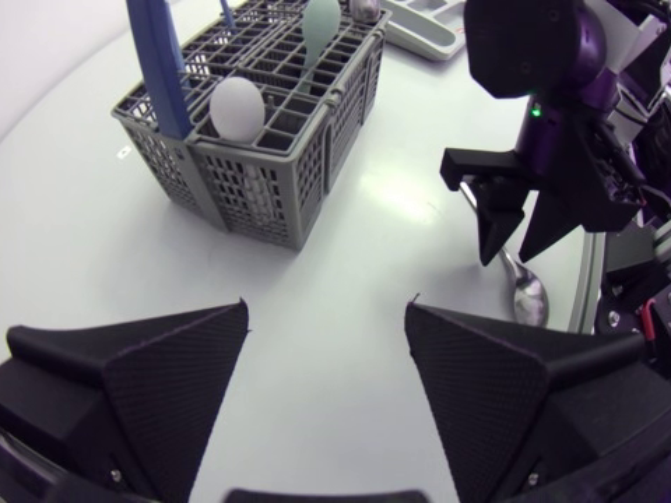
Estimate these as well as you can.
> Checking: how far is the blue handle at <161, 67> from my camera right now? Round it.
about 0.11 m
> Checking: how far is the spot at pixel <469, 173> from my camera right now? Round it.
about 0.18 m
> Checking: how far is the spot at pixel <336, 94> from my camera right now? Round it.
about 0.17 m
